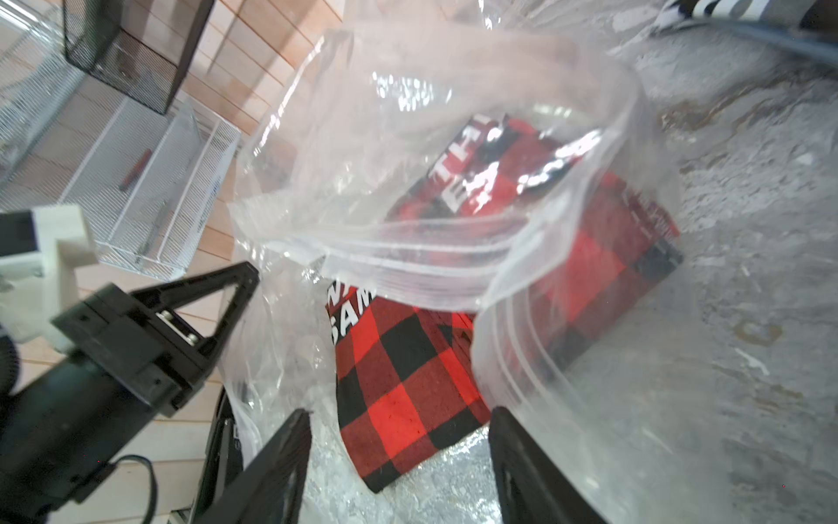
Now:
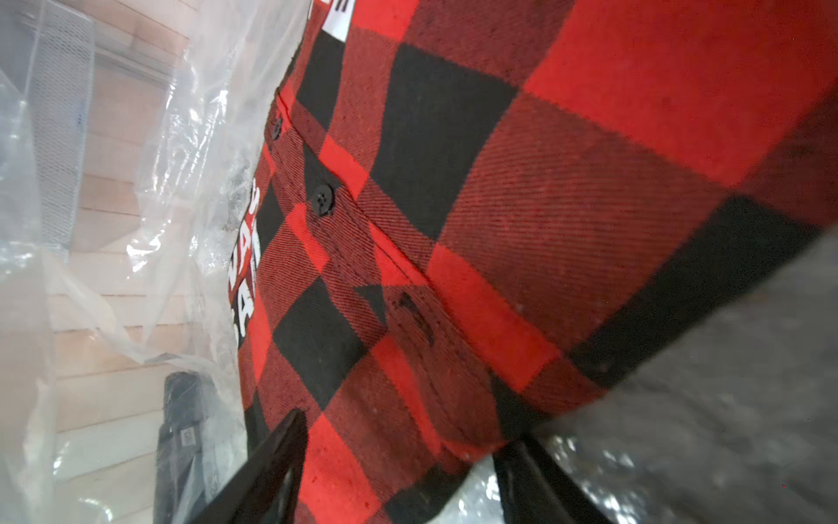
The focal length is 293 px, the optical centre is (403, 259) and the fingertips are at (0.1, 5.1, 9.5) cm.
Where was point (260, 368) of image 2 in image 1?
[361, 354]
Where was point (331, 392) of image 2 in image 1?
[410, 372]
